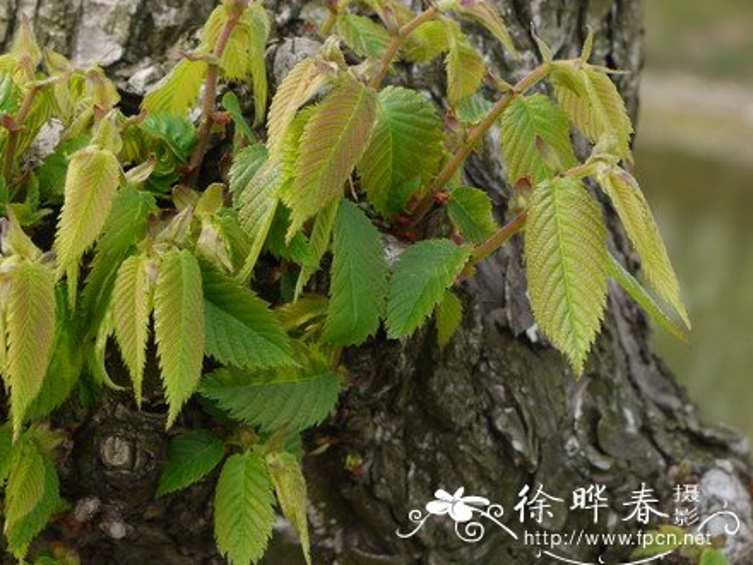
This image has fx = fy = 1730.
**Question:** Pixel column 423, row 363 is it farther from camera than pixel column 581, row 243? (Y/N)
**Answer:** Y

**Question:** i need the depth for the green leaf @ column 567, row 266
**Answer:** approx. 51.2 centimeters

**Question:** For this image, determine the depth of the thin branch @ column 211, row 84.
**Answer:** approx. 56.9 centimeters

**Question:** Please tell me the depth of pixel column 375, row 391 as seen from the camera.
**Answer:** approx. 59.9 centimeters

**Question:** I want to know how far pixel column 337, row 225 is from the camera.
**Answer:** approx. 54.4 centimeters

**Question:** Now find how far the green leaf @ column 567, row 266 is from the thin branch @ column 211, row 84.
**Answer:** approx. 13.2 centimeters

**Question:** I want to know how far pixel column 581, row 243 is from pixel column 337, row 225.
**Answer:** approx. 7.6 centimeters

